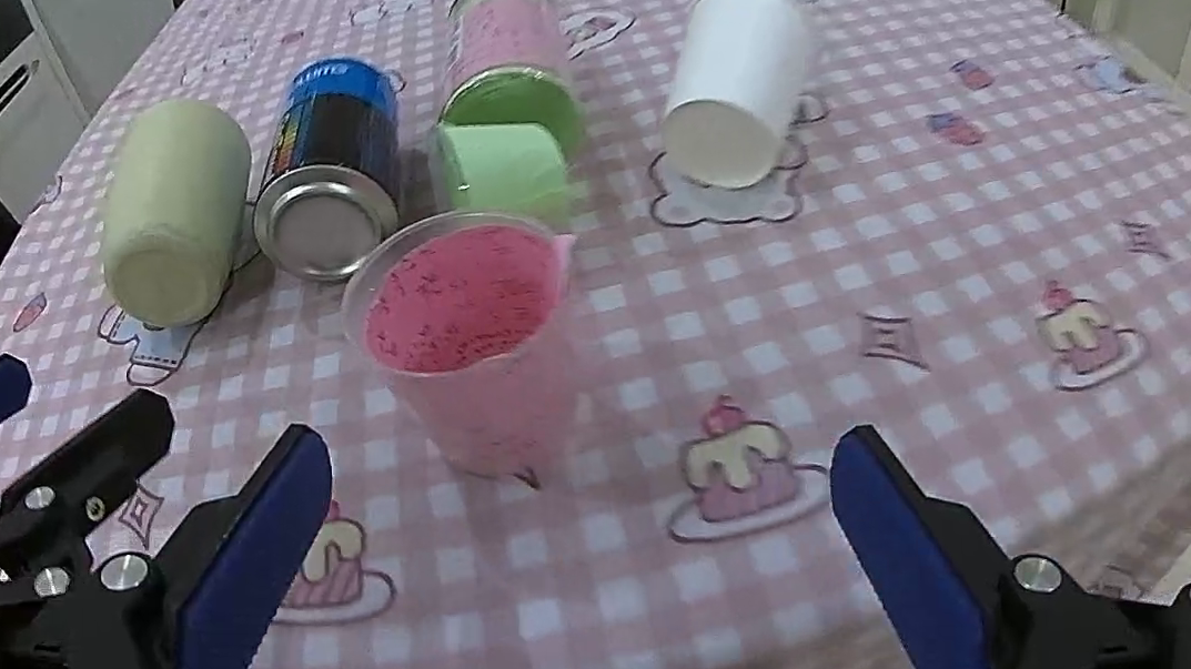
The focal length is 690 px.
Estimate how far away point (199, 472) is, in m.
0.234
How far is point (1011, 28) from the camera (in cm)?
39.0
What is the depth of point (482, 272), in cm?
21.6
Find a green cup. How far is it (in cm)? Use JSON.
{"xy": [484, 169], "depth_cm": 25.9}
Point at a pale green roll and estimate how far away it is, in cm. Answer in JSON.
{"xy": [177, 199], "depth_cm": 27.1}
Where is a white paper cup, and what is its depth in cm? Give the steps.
Location: (744, 58)
Endpoints: (675, 68), (797, 99)
Apparent size = sqrt((797 - 675)**2 + (99 - 68)**2) = 126 px
Real size ~ 5.7 cm
Depth = focal length * real size / apparent size = 690 * 5.7 / 126 = 31.2 cm
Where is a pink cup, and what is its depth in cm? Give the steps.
Location: (460, 303)
Endpoints: (453, 214), (467, 471)
Apparent size = sqrt((467 - 453)**2 + (471 - 214)**2) = 257 px
Real size ~ 8.4 cm
Depth = focal length * real size / apparent size = 690 * 8.4 / 257 = 22.6 cm
